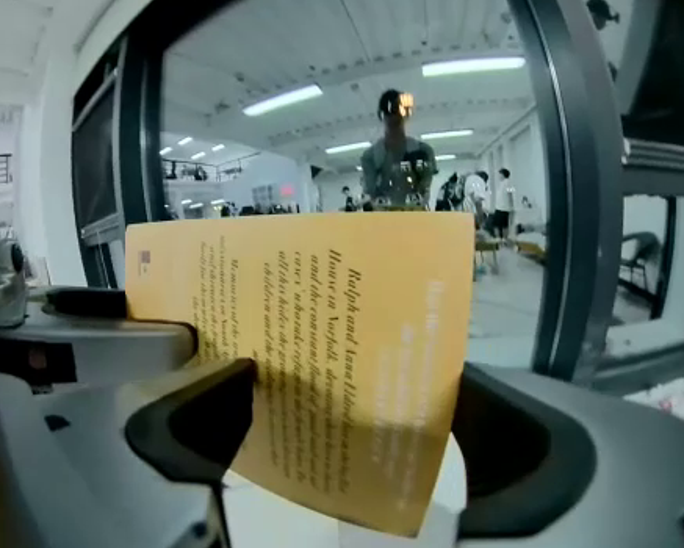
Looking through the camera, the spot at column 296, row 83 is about 260.9 centimeters away.
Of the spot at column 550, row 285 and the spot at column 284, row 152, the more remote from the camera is the spot at column 284, row 152.
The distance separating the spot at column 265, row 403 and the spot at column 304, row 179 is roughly 470.9 centimeters.
